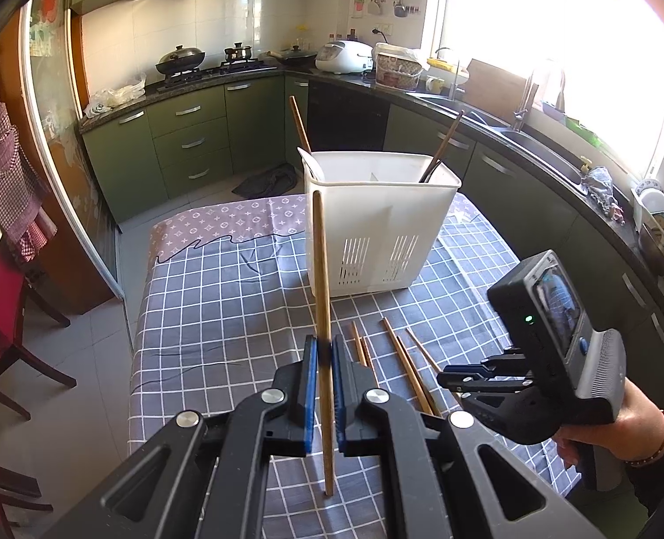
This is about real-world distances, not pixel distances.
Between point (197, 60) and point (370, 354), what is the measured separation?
71.88 inches

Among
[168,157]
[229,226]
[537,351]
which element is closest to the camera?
[537,351]

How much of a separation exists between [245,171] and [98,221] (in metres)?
1.054

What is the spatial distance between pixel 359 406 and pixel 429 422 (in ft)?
0.079

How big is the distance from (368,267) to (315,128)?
55.33 inches

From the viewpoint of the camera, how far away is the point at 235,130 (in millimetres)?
1487

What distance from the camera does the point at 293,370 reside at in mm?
96

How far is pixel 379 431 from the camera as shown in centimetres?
6.9

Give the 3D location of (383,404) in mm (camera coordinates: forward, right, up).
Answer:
(75, 16, -41)

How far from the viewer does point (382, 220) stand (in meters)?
0.242

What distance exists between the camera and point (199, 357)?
0.257 meters

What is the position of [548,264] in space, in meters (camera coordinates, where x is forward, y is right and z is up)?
(0.142, 0.148, 0.005)

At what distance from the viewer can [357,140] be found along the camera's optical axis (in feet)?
3.960

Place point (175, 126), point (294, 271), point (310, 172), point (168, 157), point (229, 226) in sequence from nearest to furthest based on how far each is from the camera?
point (310, 172)
point (294, 271)
point (229, 226)
point (175, 126)
point (168, 157)

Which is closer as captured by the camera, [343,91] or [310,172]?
[310,172]

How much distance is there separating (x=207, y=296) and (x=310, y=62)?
186.7 cm

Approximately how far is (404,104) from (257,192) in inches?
45.31

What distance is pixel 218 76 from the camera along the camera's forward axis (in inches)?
47.19

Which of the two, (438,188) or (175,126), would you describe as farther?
(175,126)

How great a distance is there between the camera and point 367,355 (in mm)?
275

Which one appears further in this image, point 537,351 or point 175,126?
point 175,126

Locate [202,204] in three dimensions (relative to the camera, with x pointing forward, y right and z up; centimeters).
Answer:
(162.7, -86.2, 44.3)

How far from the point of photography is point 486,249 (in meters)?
0.417
